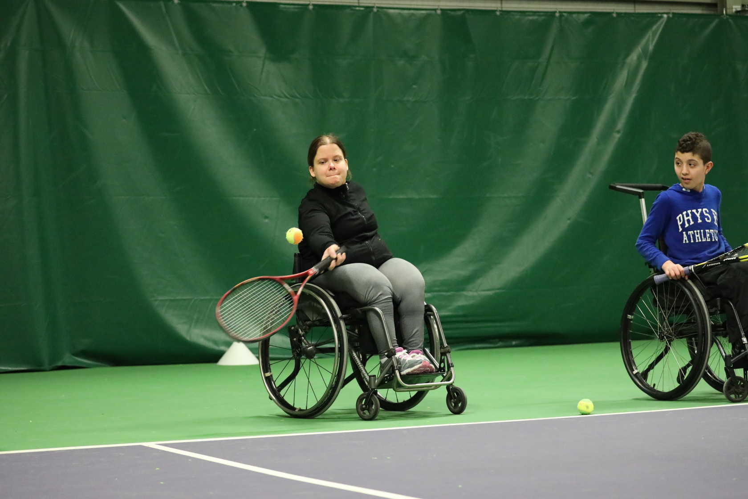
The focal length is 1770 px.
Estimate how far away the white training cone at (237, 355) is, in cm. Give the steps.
Opposite edges: (217, 363), (258, 362)
Real size ≈ 23.1 cm
Apparent size = √((258 - 217)² + (363 - 362)²) = 41 px
Depth = focal length × real size / apparent size = 1770 × 23.1 / 41 = 997.2 cm
